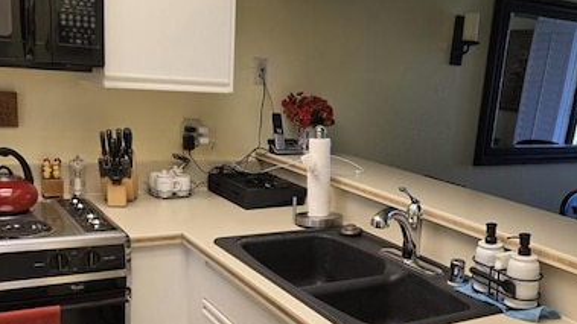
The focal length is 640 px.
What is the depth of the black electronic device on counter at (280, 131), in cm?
278.7
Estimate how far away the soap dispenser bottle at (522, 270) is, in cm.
154.9
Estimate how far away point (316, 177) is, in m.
2.205
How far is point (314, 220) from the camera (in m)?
2.240
